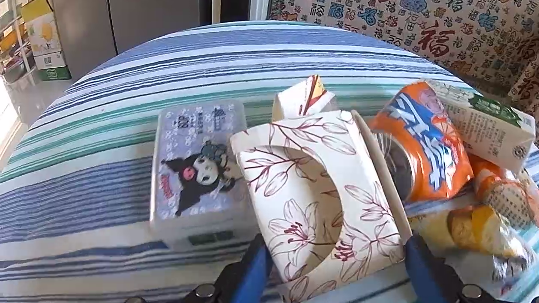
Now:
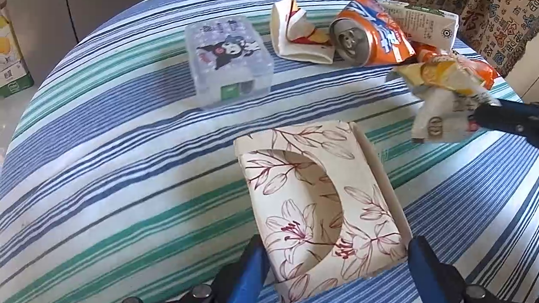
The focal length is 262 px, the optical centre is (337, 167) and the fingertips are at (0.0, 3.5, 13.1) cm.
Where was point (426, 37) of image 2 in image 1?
[492, 152]
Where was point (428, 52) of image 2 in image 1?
[490, 175]
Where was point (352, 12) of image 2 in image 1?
[396, 121]
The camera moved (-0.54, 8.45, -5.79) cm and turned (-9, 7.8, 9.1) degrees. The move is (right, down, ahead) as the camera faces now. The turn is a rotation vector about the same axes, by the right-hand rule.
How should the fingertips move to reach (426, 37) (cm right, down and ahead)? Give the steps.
Match in image 1: (492, 152)
Lens distortion: too large to triangulate
Estimated depth ≈ 25.1 cm
Right of the camera ≈ 9.9 cm
Down from the camera ≈ -14.4 cm
From the fingertips = (right, down, depth) − fingertips = (9.9, -14.4, 25.1) − (0.0, 3.5, 13.1) = (9.9, -17.9, 12.0) cm
Between the fingers? no
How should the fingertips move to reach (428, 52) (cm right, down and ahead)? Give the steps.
Match in image 1: (490, 175)
Lens distortion: too large to triangulate
Estimated depth ≈ 25.4 cm
Right of the camera ≈ 9.9 cm
Down from the camera ≈ -12.5 cm
From the fingertips = (right, down, depth) − fingertips = (9.9, -12.5, 25.4) − (0.0, 3.5, 13.1) = (9.9, -16.0, 12.3) cm
Between the fingers? no
